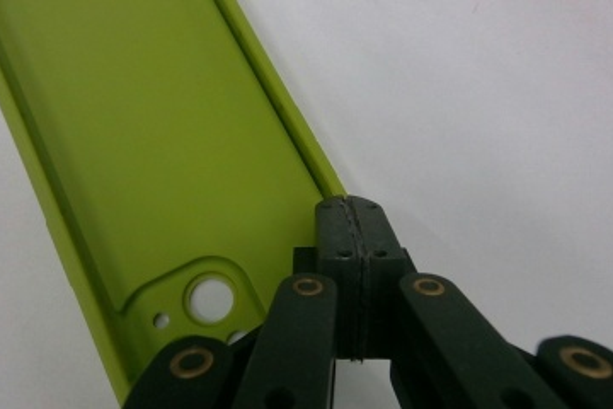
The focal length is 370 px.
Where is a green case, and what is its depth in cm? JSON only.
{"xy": [181, 174], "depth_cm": 10.2}
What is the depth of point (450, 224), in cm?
12.8
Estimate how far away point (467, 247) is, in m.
0.126
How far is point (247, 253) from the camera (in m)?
0.098
